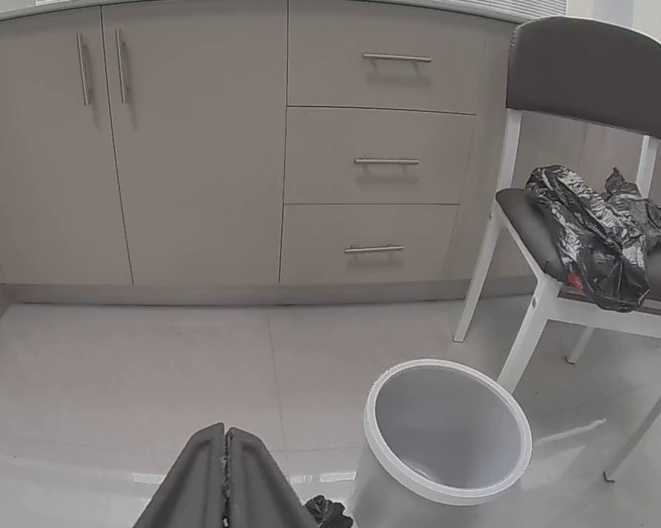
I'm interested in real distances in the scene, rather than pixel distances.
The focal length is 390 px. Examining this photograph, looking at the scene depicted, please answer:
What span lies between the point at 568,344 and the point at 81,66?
1.42 meters

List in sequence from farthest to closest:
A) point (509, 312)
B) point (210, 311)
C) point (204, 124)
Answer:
point (509, 312)
point (210, 311)
point (204, 124)

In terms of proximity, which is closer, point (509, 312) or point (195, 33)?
point (195, 33)

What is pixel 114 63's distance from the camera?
0.62 meters

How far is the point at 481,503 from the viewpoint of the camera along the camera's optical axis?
42.7 cm

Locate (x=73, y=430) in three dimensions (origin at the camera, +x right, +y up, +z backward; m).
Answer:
(-0.488, -0.349, -0.623)

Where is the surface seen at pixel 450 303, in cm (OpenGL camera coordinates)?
(37.2, -12.2, -121.2)

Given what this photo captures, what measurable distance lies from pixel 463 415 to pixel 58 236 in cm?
92.9

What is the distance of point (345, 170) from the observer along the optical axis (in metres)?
0.87

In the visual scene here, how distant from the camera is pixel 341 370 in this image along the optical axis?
91.5 centimetres

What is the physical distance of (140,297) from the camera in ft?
3.20

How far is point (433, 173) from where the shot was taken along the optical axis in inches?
36.50

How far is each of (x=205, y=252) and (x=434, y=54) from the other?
68.7 centimetres

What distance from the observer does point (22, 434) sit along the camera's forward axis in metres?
0.57

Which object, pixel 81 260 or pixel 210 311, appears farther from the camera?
pixel 210 311

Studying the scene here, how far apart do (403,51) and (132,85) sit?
1.871 ft

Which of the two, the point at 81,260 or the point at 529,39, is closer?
the point at 529,39

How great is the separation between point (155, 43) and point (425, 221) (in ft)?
2.45

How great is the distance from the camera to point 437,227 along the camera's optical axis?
1.01 metres

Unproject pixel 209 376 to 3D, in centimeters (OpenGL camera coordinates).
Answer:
(-26.4, -26.0, -82.9)

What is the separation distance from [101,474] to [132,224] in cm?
54.5

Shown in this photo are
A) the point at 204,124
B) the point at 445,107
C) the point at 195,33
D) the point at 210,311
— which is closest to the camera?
the point at 195,33

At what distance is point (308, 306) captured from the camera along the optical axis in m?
1.11
